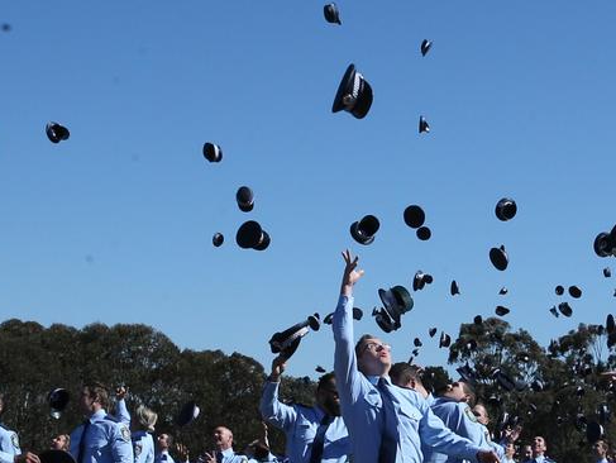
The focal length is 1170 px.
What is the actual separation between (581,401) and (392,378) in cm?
5330

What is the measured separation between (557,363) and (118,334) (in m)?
25.1

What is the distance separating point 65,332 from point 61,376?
6.09m

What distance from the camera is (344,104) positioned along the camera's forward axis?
13240 mm

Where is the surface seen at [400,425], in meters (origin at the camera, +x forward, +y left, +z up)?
(8.73, -0.69, -1.44)

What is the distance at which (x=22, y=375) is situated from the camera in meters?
59.8

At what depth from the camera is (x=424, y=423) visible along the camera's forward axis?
30.6ft

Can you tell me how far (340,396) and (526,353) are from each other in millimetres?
58230

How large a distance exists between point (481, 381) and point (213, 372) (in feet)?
57.8

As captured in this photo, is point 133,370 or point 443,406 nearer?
point 443,406

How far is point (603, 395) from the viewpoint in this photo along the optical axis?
6166 cm

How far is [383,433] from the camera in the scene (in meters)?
8.60

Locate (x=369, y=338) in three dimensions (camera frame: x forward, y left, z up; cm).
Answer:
(898, -47, -82)

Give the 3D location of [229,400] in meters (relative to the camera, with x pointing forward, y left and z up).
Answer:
(65.40, 4.36, -9.39)

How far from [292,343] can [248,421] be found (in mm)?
53468

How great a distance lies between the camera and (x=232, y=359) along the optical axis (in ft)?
219

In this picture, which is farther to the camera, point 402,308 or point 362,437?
point 402,308

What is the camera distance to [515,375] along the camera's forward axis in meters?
63.7

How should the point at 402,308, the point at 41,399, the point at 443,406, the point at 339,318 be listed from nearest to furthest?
the point at 339,318
the point at 443,406
the point at 402,308
the point at 41,399

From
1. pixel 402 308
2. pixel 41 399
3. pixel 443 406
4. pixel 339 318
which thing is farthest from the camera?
pixel 41 399

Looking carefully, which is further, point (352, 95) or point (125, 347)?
point (125, 347)

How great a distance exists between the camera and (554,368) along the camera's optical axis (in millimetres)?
65147

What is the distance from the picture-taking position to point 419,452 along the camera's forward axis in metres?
8.82
